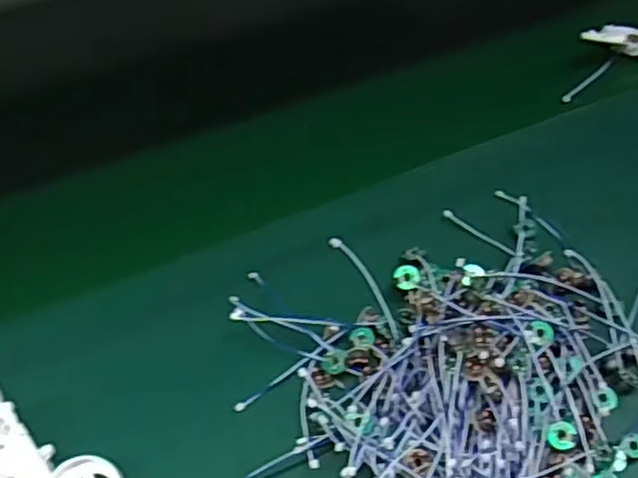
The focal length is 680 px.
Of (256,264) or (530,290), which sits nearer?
(530,290)

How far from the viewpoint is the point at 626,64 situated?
2.239 feet

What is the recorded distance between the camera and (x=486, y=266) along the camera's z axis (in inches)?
19.87

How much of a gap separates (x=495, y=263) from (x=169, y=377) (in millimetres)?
252

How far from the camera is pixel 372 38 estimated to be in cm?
211.7

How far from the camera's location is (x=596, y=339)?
0.46 m

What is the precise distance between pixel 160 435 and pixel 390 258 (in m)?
0.21

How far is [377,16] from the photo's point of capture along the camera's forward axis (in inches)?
82.67

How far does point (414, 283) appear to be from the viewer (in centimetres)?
48.9

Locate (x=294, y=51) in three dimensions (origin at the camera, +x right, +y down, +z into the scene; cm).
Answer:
(-5.8, -51.1, 200.4)

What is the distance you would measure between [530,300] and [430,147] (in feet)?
1.00

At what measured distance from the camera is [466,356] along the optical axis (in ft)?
1.41

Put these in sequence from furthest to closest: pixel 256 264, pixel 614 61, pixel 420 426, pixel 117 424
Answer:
1. pixel 614 61
2. pixel 256 264
3. pixel 117 424
4. pixel 420 426

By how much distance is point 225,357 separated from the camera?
19.29 inches

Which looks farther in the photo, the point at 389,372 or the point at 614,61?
the point at 614,61

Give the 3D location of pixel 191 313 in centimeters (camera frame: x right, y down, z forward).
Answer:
(-9.6, 5.9, 53.2)

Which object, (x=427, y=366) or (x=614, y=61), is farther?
(x=614, y=61)

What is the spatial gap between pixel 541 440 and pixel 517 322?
3.30 inches

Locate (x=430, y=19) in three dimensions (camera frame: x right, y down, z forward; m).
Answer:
(0.333, -0.625, 2.060)

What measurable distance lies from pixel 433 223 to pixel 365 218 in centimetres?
5.7

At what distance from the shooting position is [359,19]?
6.846 feet

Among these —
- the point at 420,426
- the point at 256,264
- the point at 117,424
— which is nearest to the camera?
the point at 420,426

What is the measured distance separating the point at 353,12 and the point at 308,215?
1626 millimetres
